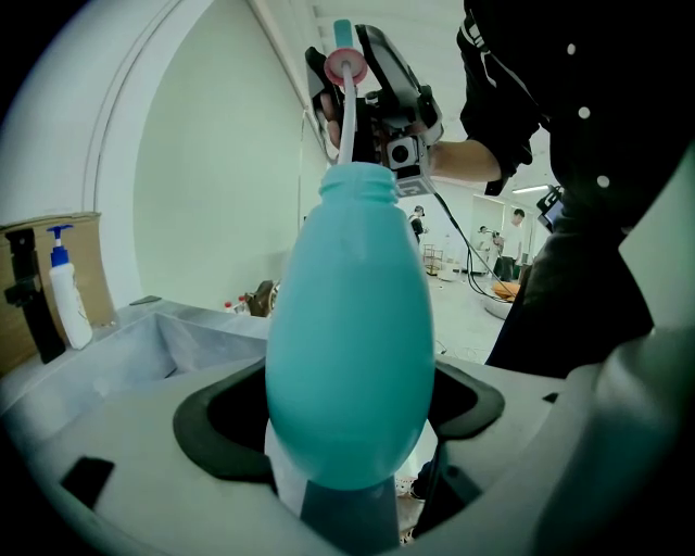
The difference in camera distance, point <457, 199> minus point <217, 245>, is 2691 millimetres.
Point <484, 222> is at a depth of 3124 millimetres.
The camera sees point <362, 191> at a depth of 68 millimetres.
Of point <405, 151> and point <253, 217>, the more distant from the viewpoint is point <253, 217>.
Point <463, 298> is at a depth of 2536 millimetres.
